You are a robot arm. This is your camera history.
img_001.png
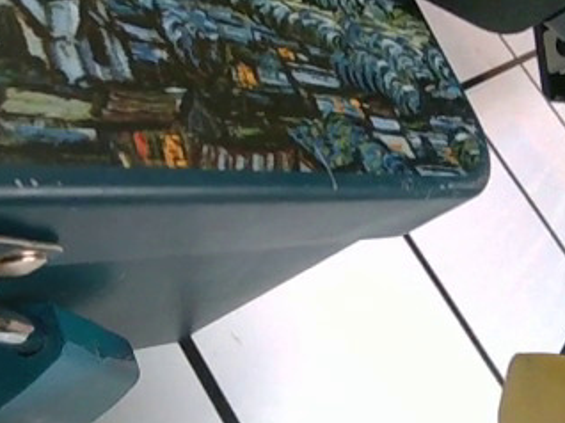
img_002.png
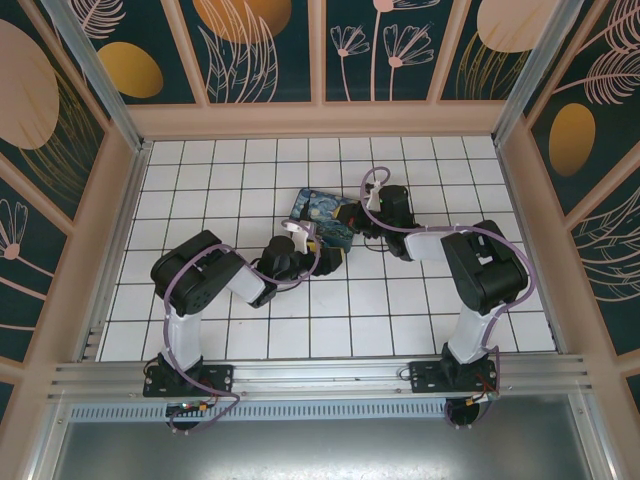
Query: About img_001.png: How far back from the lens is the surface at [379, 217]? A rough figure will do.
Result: Approximately 94 millimeters
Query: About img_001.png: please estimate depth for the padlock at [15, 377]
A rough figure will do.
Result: Approximately 80 millimeters
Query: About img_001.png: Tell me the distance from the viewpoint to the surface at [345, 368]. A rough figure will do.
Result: Approximately 182 millimeters
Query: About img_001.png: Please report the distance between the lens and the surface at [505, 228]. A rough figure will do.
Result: Approximately 280 millimeters
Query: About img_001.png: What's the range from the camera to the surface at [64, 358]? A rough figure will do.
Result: Approximately 82 millimeters
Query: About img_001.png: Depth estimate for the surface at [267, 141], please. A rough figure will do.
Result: Approximately 76 millimeters
